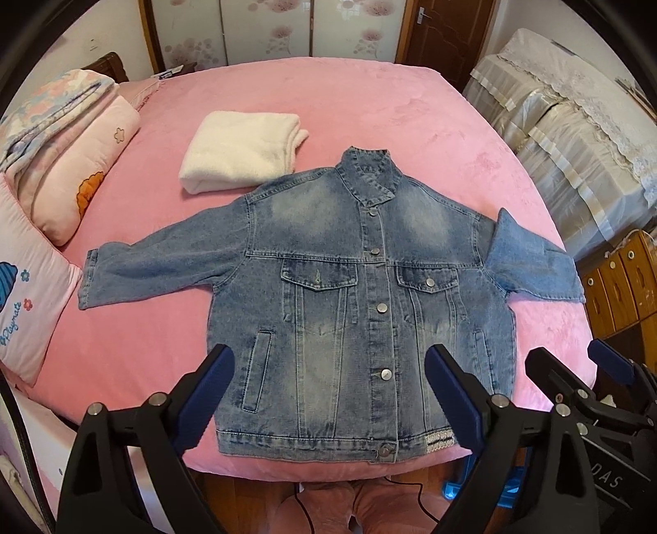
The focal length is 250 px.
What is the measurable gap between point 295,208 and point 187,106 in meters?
0.845

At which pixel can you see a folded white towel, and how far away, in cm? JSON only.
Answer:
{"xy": [238, 152], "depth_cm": 50.2}

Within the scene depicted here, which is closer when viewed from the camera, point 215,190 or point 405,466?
point 405,466

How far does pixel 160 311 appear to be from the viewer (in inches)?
15.25

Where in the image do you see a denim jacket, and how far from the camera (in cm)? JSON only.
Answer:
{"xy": [341, 296], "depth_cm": 41.4}

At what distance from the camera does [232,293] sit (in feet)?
1.325

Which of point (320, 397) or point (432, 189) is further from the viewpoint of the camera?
point (432, 189)

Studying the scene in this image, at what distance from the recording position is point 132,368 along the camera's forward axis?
33.5 cm

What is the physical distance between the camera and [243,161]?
19.48 inches

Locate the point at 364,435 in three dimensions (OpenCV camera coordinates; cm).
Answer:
(5.6, 23.0, 31.9)

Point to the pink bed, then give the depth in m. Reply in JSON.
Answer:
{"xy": [370, 107], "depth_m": 0.725}

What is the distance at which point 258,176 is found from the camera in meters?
0.493

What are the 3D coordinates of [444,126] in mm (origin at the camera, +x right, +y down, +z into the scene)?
(407, -529, 697)

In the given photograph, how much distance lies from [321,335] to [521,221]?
595 millimetres

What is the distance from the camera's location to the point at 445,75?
6.221ft

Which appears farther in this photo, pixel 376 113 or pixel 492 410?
pixel 376 113

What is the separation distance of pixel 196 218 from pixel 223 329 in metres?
0.259

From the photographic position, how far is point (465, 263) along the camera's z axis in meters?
0.451

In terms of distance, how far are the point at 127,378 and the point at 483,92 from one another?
229.0 cm

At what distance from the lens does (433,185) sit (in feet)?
1.797
